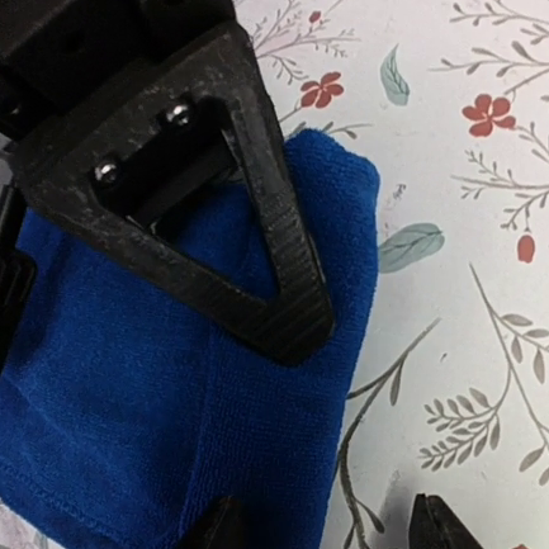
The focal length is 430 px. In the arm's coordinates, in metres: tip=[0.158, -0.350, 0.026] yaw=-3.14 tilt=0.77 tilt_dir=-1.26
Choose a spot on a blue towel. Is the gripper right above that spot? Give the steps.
Blue towel: pixel (128, 416)
Where the gripper would land: (348, 500)
Gap right in the picture ≈ -0.071 m
Gap up in the picture ≈ 0.021 m
Picture right, in the arm's axes = (cos(yaw), sin(yaw)) = (cos(-3.14), sin(-3.14)) = (-1.000, -0.002)
Picture up, in the arm's axes = (-sin(yaw), cos(yaw)) = (0.002, -1.000)
Move = gap right × picture right + gap up × picture up = -0.071 × (-1.000, -0.002) + 0.021 × (0.002, -1.000) = (0.071, -0.021) m
Goal = tip + move = (0.158, -0.350) + (0.071, -0.021) = (0.229, -0.371) m
Distance to move = √(0.071² + (-0.021)²) = 0.074 m
Lined up (within 0.02 m)? 0.074 ≥ 0.02, so no
